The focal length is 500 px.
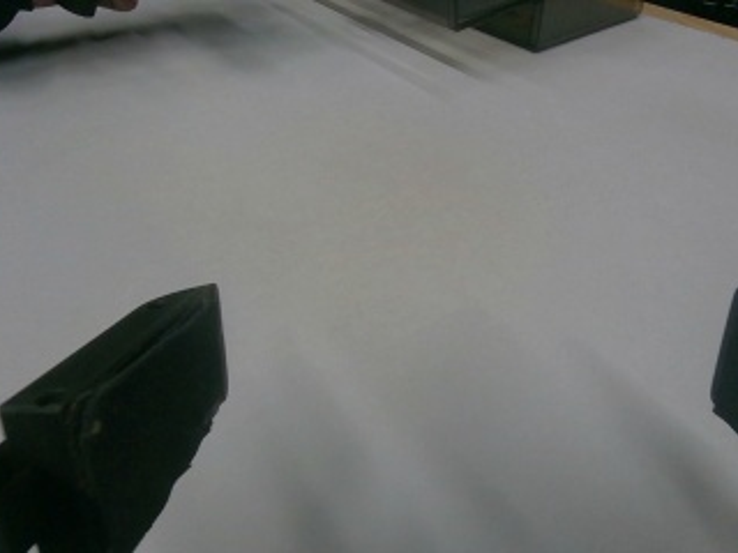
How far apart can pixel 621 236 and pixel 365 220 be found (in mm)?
111

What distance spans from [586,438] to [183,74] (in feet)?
1.09

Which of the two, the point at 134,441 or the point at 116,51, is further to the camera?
the point at 116,51

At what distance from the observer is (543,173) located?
0.24 m

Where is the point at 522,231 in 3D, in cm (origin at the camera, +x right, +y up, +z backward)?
(6.6, 1.9, -21.1)

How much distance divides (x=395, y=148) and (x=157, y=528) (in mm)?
197

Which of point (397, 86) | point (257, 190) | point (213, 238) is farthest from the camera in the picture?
point (397, 86)

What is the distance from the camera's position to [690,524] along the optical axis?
0.12m

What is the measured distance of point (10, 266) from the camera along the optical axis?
219 millimetres

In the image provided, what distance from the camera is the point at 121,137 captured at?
290 mm

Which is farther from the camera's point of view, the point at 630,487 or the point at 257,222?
the point at 257,222

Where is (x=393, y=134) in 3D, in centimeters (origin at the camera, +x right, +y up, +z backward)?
(1.4, 7.8, -27.4)

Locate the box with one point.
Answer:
(506,19)

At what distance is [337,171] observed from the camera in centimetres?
25.1

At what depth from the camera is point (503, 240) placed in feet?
0.68

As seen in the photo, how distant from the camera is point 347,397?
6.30 inches

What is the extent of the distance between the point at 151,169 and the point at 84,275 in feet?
0.25

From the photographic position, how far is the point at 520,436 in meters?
0.14
